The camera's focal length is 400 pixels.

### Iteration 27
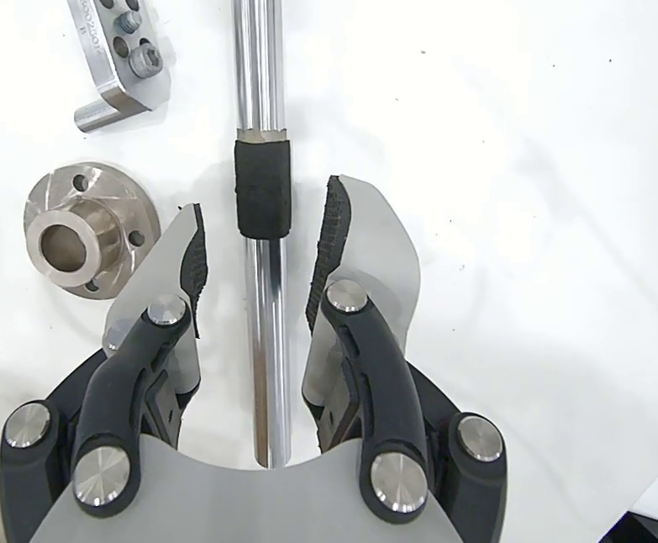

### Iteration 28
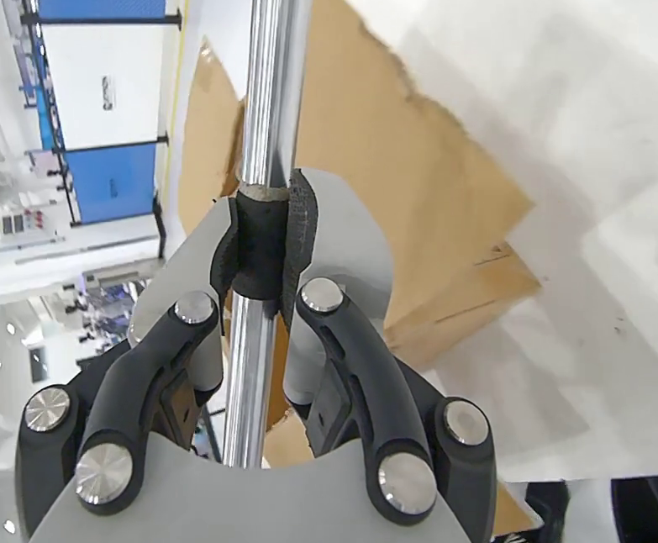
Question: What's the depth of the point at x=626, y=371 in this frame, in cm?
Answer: 29.7 centimeters

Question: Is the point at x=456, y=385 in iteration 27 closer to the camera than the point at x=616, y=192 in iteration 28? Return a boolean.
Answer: True

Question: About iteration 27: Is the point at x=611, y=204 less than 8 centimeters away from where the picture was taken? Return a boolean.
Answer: False

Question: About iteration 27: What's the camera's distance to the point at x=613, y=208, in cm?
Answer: 14.9 centimeters

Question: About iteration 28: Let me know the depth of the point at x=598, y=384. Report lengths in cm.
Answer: 31.6 centimeters

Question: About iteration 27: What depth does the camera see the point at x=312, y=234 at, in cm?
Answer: 15.2 centimeters

